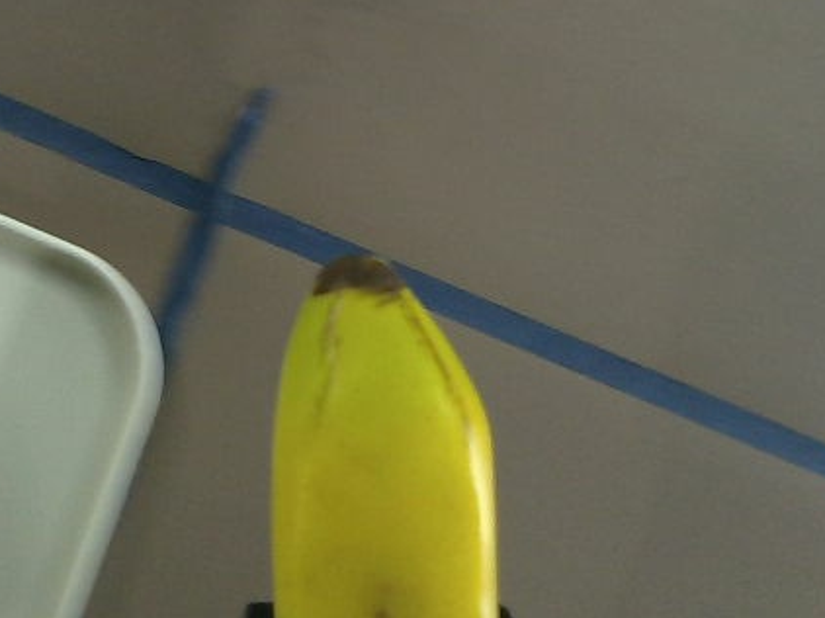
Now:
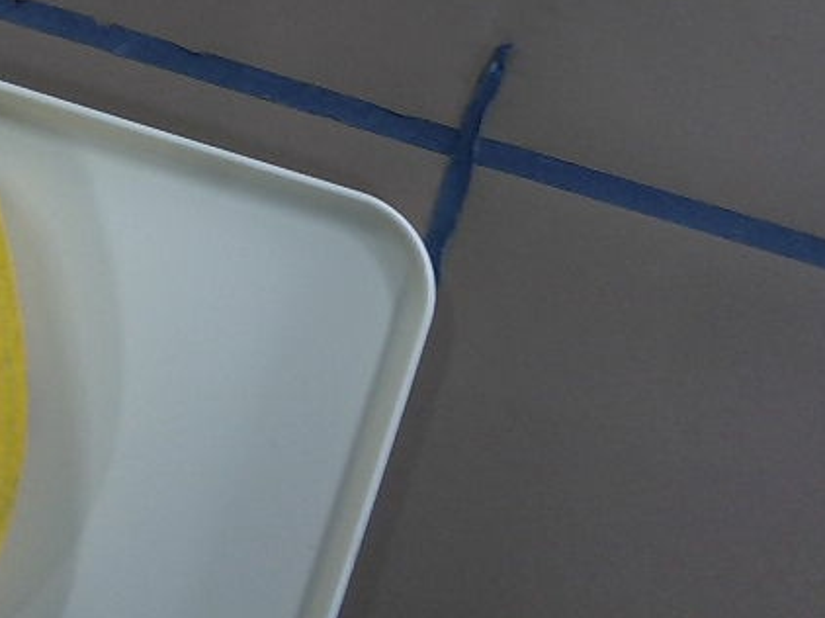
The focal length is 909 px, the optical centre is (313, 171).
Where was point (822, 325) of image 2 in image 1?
[717, 490]
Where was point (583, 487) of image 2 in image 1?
out of view
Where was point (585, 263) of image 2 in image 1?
hidden
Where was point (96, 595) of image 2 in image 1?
out of view
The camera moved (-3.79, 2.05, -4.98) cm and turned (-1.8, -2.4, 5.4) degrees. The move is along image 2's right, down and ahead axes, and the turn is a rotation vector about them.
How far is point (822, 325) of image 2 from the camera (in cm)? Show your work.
Match in image 1: (717, 490)
Lens distortion: small
Corrected for the turn = (717, 490) rotated by (1.8, 2.4, -5.4) degrees = (787, 423)
Parallax in y = 423 - 325 = 98 px
Pixels from centre = 423 - 171 = 252 px
Depth = (focal length × move down - pixels from centre × move ahead) / parallax = (909 × 2.05 - 252 × (-4.98)) / 98 = (1863.45 - (-1254.96)) / 98 = 3118.41 / 98 = 31.8 cm
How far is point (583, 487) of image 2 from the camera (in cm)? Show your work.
Match in image 1: out of view, so can't triangulate
Depth ≈ 31.2 cm
